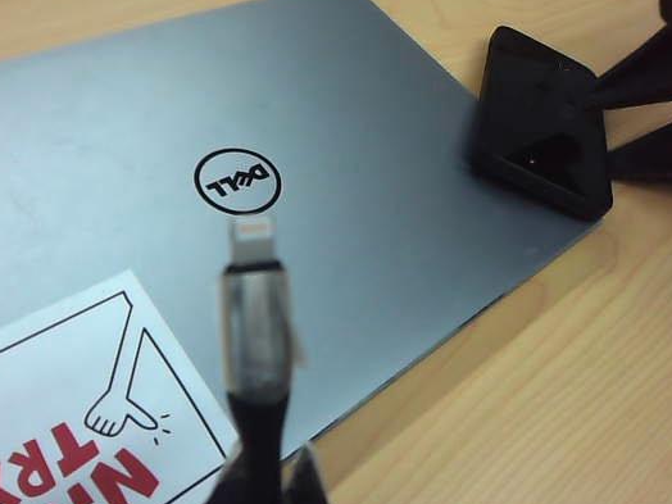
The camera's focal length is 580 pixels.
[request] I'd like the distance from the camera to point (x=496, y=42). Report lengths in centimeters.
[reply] 38.4
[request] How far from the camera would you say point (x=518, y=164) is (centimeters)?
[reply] 30.0
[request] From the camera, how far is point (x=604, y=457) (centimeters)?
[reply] 25.7
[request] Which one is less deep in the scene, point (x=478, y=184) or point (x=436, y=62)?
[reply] point (x=478, y=184)
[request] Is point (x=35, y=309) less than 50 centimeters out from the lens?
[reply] Yes
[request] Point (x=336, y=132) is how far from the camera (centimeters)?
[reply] 30.3
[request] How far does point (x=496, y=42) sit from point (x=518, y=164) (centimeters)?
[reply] 12.6
